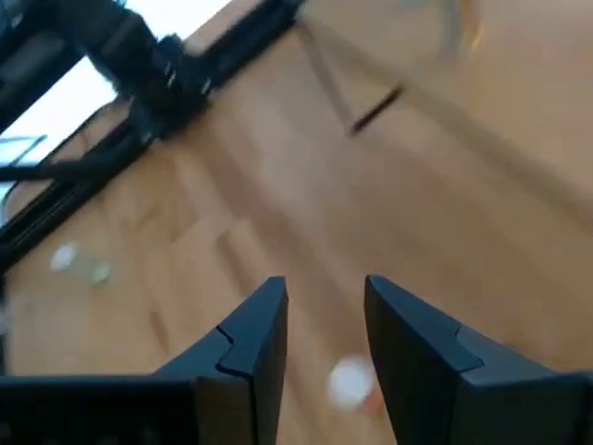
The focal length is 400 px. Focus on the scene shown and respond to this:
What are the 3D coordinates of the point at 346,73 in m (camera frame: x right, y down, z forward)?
(0.058, -0.174, 0.469)

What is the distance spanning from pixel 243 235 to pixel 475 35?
0.285 meters

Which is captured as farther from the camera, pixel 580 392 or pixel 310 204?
pixel 310 204

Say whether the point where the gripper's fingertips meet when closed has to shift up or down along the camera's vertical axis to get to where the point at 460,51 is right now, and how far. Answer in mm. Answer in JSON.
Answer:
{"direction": "up", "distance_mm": 112}

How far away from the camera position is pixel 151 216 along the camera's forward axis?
504 millimetres

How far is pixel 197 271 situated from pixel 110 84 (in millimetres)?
280

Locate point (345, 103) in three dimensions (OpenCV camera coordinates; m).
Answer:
(0.054, -0.133, 0.449)

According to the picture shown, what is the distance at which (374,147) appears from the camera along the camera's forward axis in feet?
1.327

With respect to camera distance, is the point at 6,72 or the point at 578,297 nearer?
the point at 578,297

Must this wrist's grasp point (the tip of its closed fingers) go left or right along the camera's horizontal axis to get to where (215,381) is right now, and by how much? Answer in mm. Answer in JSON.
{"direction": "left", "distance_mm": 18}

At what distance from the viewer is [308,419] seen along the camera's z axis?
31.3cm

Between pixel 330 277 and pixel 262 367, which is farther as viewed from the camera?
pixel 330 277

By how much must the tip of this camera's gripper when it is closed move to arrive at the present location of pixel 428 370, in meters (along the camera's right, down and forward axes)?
(0.012, 0.006, -0.041)

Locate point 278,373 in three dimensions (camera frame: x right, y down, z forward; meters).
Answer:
(-0.004, 0.033, 0.087)

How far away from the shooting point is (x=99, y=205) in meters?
0.561

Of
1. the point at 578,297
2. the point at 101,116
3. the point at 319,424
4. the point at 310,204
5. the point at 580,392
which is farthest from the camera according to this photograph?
the point at 101,116

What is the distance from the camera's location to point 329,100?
1.514ft

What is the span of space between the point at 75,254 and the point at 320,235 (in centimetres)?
28.0

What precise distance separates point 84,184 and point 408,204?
45.9 centimetres

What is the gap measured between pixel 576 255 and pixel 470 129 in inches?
6.41

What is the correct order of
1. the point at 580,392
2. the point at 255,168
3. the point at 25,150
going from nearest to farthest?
the point at 580,392
the point at 255,168
the point at 25,150

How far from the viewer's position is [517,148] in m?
0.182

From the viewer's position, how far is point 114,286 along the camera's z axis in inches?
18.71

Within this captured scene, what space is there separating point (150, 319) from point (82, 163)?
0.863ft

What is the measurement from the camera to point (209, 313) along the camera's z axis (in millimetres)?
399

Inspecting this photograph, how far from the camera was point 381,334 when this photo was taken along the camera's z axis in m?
0.091

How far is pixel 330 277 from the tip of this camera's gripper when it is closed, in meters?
0.254
